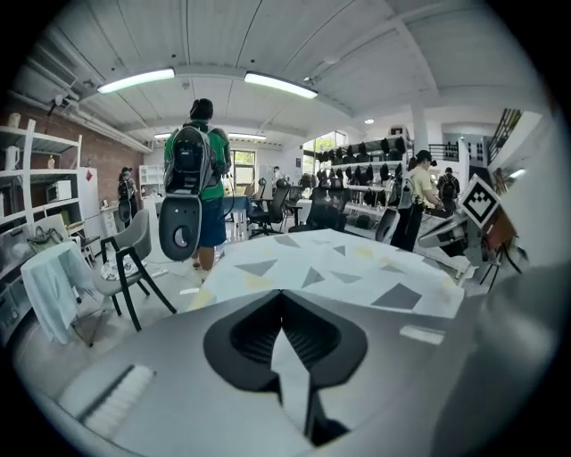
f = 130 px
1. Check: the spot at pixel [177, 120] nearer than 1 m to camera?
No.
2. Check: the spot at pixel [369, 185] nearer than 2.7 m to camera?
Yes.
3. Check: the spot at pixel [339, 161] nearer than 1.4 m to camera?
No.
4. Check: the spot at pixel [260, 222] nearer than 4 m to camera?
Yes.
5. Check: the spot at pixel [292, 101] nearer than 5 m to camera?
Yes.
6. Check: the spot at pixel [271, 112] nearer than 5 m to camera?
Yes.
